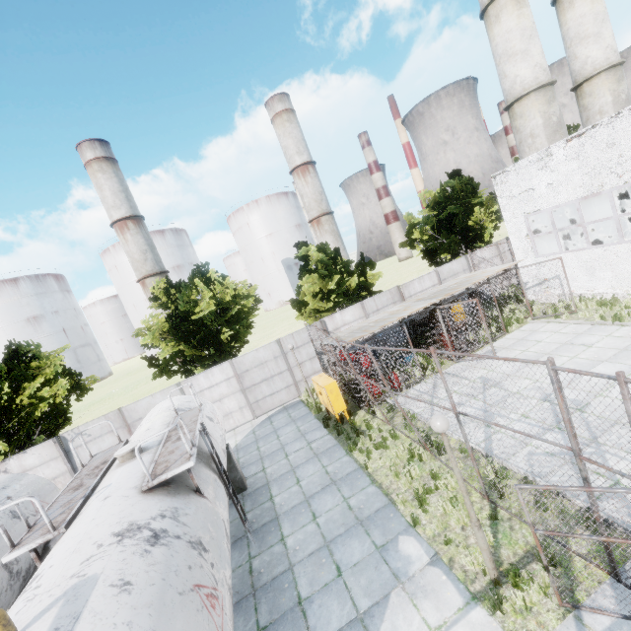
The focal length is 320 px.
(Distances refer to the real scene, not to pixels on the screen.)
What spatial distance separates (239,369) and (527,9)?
2829 cm

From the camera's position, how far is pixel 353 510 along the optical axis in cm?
883

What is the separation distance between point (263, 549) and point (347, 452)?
13.6 ft

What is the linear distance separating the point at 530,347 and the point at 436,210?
49.7ft

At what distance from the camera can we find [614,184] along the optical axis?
1343 cm

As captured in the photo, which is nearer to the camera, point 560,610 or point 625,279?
point 560,610

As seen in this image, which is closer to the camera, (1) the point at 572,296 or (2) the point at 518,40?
(1) the point at 572,296

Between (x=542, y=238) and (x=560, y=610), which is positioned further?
(x=542, y=238)

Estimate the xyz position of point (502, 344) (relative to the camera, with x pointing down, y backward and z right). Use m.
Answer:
(1.41, -15.25, 9.03)

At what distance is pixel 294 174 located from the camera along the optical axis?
216 feet

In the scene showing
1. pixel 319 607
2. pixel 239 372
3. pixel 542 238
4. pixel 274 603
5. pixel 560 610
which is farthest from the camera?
pixel 542 238

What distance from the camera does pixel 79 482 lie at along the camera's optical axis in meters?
7.33

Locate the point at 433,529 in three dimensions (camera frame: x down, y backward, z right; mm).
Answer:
(4986, -7336, 2740)

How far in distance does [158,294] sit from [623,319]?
2430 centimetres

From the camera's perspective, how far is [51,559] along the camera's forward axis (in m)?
4.67

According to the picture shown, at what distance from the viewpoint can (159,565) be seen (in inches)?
169

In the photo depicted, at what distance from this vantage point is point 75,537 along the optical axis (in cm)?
491

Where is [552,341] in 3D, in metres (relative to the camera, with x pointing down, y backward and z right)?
(1.13, -13.66, 10.27)

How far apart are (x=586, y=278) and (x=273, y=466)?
691 inches

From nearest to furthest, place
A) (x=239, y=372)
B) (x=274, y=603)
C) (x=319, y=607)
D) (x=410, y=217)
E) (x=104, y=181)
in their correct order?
(x=319, y=607) < (x=274, y=603) < (x=239, y=372) < (x=410, y=217) < (x=104, y=181)

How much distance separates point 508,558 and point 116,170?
71.3 meters

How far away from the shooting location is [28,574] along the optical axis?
9086 mm

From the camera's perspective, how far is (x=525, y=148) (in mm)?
21531
